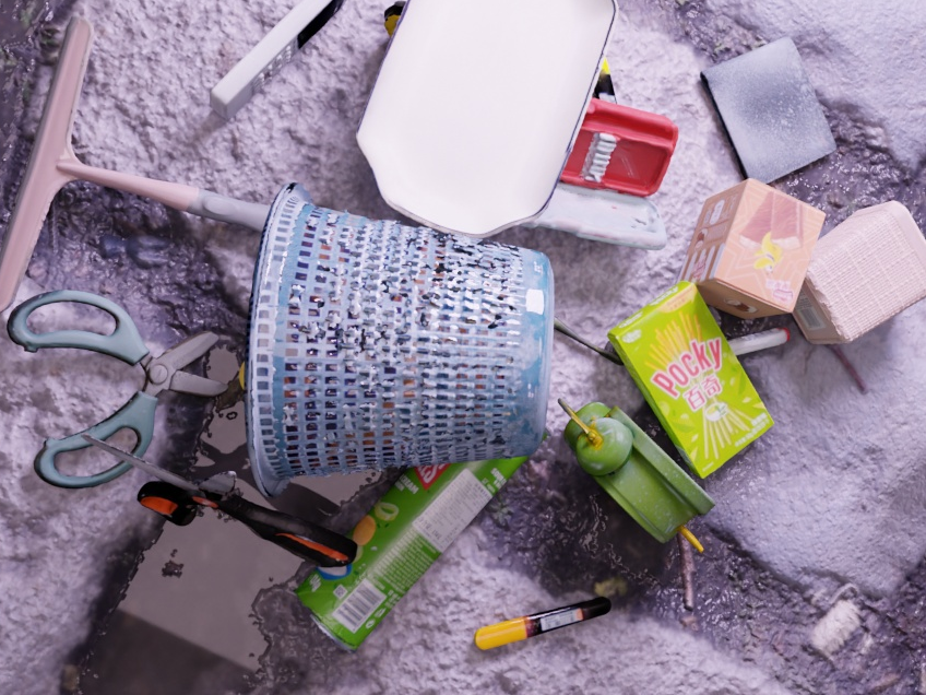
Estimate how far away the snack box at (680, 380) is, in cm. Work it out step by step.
Opposite edges: (648, 304), (740, 452)
True size across the view ~ 15.4 cm
Size in pixels = sqrt((740 - 648)**2 + (452 - 304)**2) = 174 px
Focal length ~ 1000 px
Depth = focal length * true size / size in pixels = 1000 * 15.4 / 174 = 88.5 cm
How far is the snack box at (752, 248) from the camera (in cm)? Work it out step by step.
Opposite edges: (770, 186), (727, 312)
True size across the view ~ 11.7 cm
Size in pixels = sqrt((770 - 727)**2 + (312 - 186)**2) = 133 px
Depth = focal length * true size / size in pixels = 1000 * 11.7 / 133 = 88.0 cm
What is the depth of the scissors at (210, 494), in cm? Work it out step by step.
Opposite edges: (85, 437), (357, 553)
True size across the view ~ 21.1 cm
Size in pixels = sqrt((357 - 85)**2 + (553 - 437)**2) = 296 px
Depth = focal length * true size / size in pixels = 1000 * 21.1 / 296 = 71.3 cm
